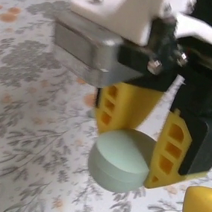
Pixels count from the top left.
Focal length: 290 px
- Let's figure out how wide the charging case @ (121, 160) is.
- 4.0 cm
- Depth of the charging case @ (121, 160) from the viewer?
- 18.6 cm
